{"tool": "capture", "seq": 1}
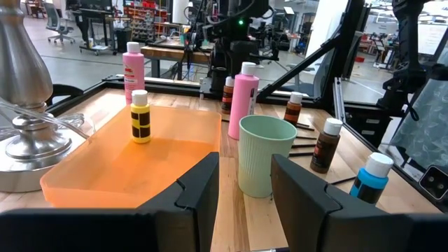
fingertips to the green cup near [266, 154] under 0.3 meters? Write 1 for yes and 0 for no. 1
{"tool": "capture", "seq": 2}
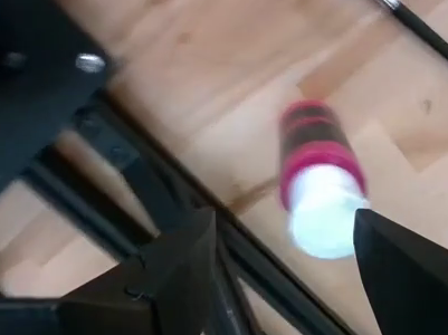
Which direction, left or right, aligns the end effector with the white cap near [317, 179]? right
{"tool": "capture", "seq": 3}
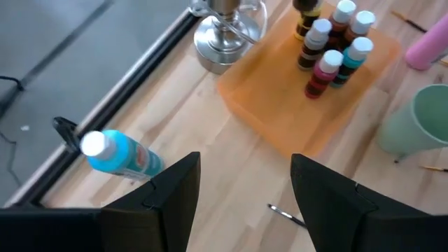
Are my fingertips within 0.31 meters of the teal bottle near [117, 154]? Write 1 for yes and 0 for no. 1
